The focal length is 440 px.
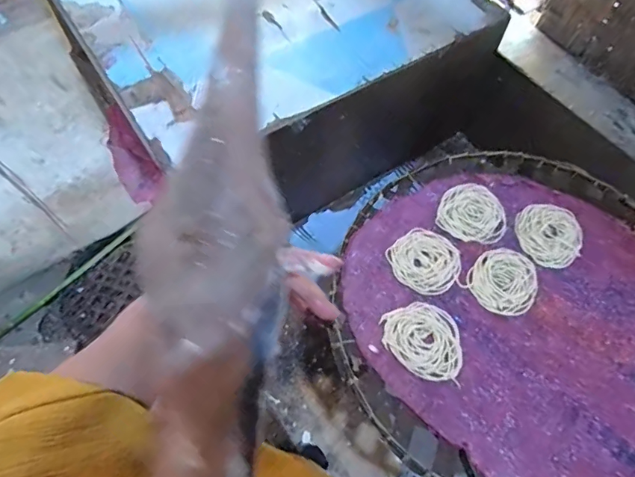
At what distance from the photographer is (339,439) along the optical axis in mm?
577

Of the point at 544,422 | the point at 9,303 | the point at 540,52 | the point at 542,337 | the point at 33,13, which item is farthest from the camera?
the point at 9,303

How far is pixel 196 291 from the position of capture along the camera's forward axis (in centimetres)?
19.3

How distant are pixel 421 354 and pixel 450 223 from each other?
0.15m

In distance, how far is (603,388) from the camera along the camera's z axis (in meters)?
0.42

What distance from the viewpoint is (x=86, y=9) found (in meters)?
0.60

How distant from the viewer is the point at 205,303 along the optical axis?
0.628ft

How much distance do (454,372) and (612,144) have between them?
1.726ft

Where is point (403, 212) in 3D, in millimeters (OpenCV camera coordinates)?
(97, -29, 501)

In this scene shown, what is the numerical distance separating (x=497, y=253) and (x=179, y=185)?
1.230ft

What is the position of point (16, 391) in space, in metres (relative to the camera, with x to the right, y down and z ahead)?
(-0.174, 0.088, 0.256)

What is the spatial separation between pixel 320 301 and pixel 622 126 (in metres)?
0.68

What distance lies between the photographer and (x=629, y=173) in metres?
0.69

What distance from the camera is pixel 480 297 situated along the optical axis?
45.5 centimetres

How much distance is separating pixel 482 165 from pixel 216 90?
39.3 cm

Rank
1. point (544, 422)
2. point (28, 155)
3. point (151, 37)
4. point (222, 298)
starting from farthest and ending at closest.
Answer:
point (28, 155), point (151, 37), point (544, 422), point (222, 298)

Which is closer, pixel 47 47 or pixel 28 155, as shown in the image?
pixel 47 47

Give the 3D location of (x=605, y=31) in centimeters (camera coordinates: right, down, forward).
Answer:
(47.6, -34.3, 73.2)

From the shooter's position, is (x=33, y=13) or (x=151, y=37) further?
(x=33, y=13)

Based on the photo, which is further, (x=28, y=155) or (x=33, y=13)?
(x=28, y=155)

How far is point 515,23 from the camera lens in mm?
829

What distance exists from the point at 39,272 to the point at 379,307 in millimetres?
1429

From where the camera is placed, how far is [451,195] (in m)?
0.51
